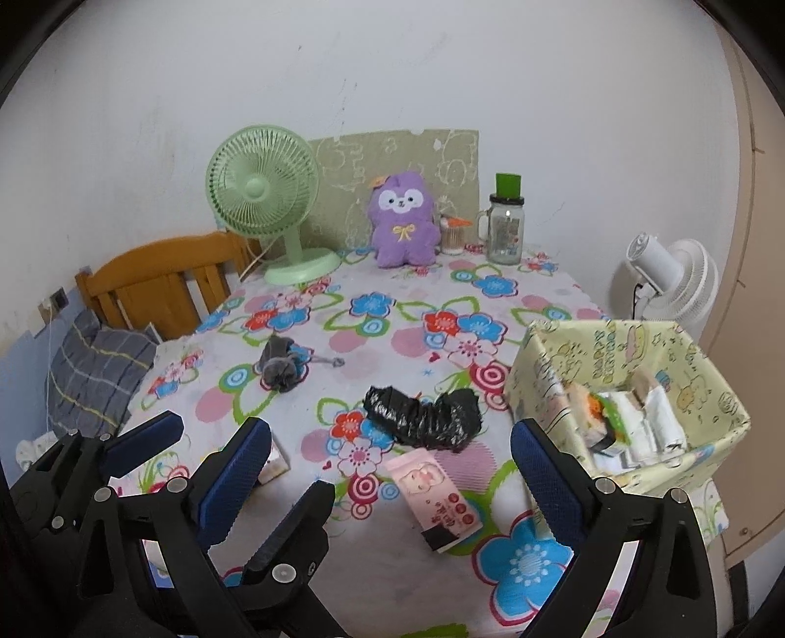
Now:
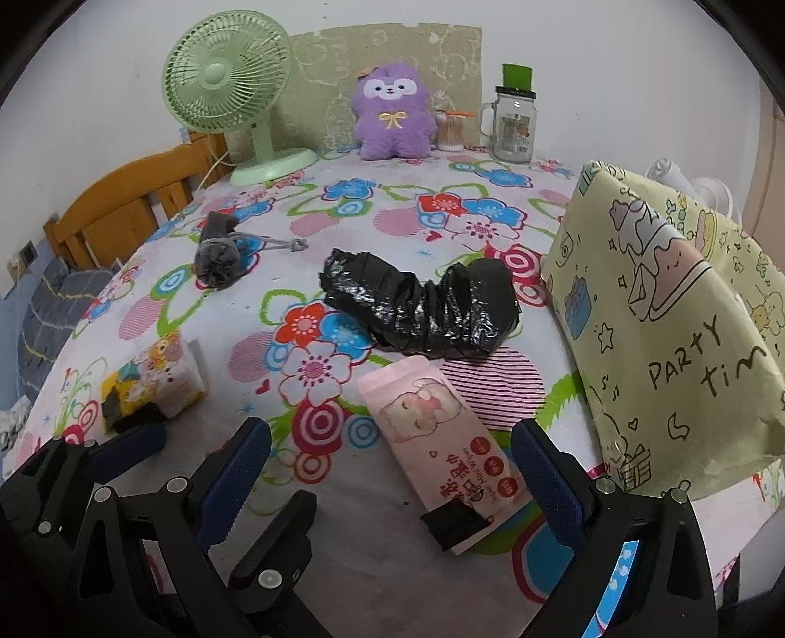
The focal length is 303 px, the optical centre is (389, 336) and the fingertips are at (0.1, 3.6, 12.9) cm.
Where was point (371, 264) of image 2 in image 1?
[394, 396]
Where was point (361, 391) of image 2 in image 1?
[388, 469]
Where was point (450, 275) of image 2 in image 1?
[440, 402]
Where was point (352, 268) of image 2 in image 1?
[382, 398]
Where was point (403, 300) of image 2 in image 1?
[412, 417]
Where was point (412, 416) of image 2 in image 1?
[416, 482]
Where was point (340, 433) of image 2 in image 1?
[377, 492]
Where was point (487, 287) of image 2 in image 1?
[461, 410]
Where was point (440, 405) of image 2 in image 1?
[433, 477]
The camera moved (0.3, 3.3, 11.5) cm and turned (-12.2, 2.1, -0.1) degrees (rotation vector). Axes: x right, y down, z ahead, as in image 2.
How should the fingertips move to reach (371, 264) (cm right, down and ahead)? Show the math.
Match in image 1: (394, 396)
Lens distortion: small
Without the rotation = (394, 396) rotated by (12.2, -2.1, 0.1) degrees = (383, 331)
Shift in y = 331 - 264 = 67 px
Pixels from centre = 331 - 336 = -5 px
Depth = (focal length * move down - pixels from centre * move ahead) / shift = (303 * 3.3 - (-5) * 11.5) / 67 = (999.9 - (-57.5)) / 67 = 1057.4 / 67 = 15.8 cm
Right of the camera = (x - centre x) * depth / focal length = (371 - 389) * 15.8 / 303 = -0.9 cm
Down from the camera = (y - centre y) * depth / focal length = (264 - 336) * 15.8 / 303 = -3.8 cm
From the fingertips = (right, down, depth) - fingertips = (-0.9, -3.8, 15.8) - (0.1, 3.6, 12.9) = (-1.0, -7.4, 2.9) cm
Would the fingertips close on that exact spot? no
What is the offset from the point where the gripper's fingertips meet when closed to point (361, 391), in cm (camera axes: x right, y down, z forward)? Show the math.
Match in image 1: (388, 469)
Lens distortion: small
Without the rotation = (388, 469) rotated by (12.2, -2.1, 0.1) degrees = (377, 398)
Shift in x = 377 - 361 = 16 px
Pixels from centre = 377 - 389 = -12 px
Depth = (focal length * move right - pixels from centre * move ahead) / shift = (303 * 0.3 - (-12) * 11.5) / 16 = (90.9 - (-138)) / 16 = 228.9 / 16 = 14.3 cm
Right of the camera = (x - centre x) * depth / focal length = (361 - 389) * 14.3 / 303 = -1.3 cm
Down from the camera = (y - centre y) * depth / focal length = (391 - 336) * 14.3 / 303 = 2.6 cm
From the fingertips = (right, down, depth) - fingertips = (-1.3, 2.6, 14.3) - (0.1, 3.6, 12.9) = (-1.4, -1.0, 1.4) cm
Would the fingertips close on that exact spot? no
